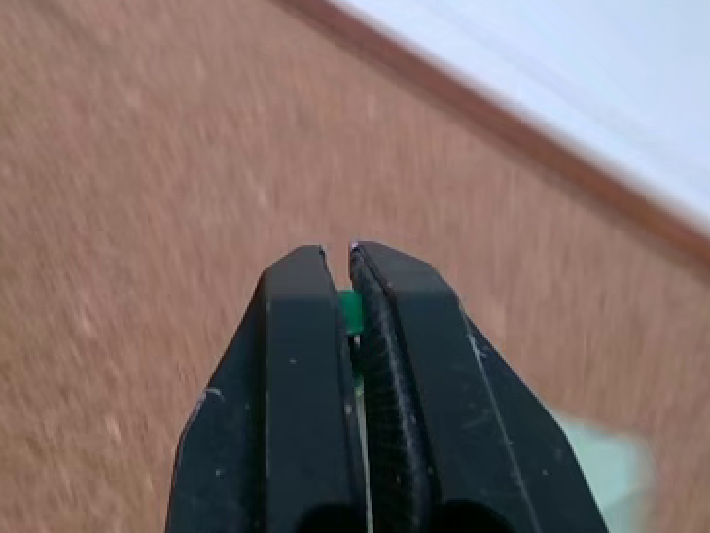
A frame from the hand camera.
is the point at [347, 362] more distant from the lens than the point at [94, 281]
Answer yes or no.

No

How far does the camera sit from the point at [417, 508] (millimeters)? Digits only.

64

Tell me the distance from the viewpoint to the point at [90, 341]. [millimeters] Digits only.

159

